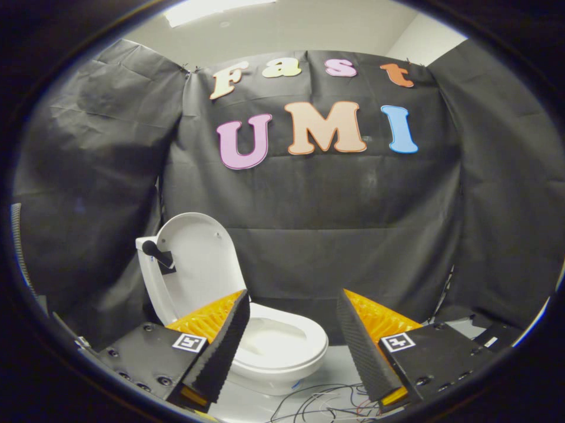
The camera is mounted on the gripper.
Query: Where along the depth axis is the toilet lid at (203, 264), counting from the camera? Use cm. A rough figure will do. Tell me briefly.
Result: Seen from the camera, the toilet lid at (203, 264) lies at a depth of 61 cm.
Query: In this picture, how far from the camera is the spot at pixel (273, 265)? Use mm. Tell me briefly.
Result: The depth of the spot at pixel (273, 265) is 877 mm.
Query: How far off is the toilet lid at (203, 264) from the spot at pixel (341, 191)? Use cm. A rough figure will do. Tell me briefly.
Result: From the spot at pixel (341, 191) to the toilet lid at (203, 264) it is 64 cm.
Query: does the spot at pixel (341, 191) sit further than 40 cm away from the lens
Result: yep
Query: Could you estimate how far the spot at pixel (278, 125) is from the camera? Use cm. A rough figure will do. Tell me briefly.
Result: The spot at pixel (278, 125) is at a depth of 81 cm.
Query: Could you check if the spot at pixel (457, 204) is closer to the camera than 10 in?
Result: nope
